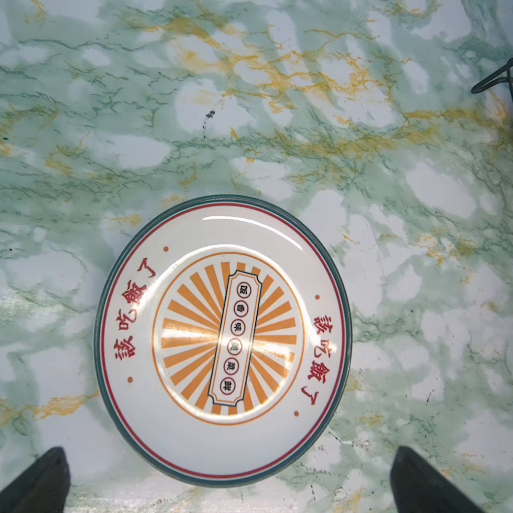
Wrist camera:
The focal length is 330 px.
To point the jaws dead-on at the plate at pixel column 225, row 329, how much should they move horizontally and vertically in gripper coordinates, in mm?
2 mm right, then 47 mm down
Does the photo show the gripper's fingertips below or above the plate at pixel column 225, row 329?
below
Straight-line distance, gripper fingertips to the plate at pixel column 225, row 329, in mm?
139 mm
